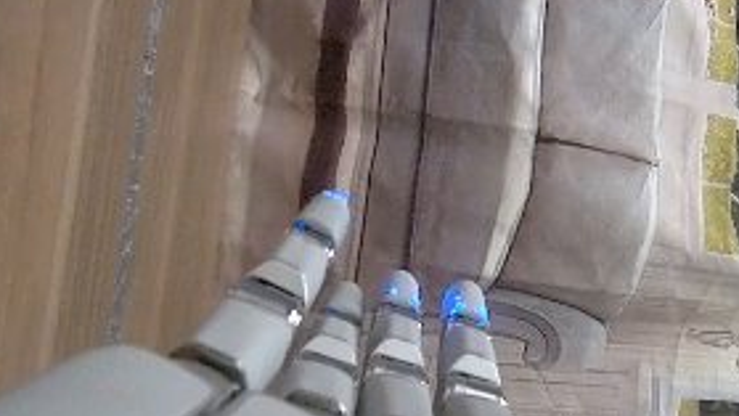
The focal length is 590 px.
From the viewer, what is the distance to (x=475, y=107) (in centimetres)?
62.2

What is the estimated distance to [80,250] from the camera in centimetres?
32.9

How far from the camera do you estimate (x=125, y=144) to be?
0.376 meters

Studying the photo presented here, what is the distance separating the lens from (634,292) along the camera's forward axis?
618 millimetres

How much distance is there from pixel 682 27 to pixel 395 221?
1.291 ft

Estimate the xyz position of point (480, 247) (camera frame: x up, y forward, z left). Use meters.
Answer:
(-0.039, 0.597, -0.117)

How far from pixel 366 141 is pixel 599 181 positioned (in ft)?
0.816

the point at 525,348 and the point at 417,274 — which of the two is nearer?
the point at 417,274

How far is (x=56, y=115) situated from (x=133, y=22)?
0.318ft

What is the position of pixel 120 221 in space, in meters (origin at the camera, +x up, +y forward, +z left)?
(-0.010, 0.379, 0.143)

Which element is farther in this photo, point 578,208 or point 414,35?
point 414,35

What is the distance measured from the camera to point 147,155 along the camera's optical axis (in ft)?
1.347

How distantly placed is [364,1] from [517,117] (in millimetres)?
199

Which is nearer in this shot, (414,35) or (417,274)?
(417,274)

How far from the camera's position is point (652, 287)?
618mm

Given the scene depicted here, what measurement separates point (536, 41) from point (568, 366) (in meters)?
0.341

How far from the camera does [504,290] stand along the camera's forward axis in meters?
0.613

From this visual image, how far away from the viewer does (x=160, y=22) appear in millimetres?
410

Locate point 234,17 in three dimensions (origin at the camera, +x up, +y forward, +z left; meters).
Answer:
(0.161, 0.610, 0.120)

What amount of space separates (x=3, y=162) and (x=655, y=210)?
1.861ft

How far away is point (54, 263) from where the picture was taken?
0.301 metres
